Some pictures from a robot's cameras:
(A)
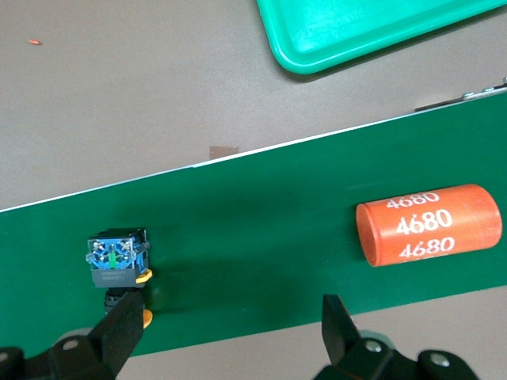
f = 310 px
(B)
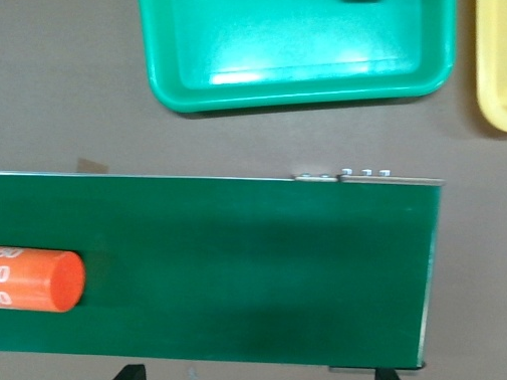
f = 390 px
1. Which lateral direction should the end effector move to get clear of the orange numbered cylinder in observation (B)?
right
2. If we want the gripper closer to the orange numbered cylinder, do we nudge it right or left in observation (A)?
right
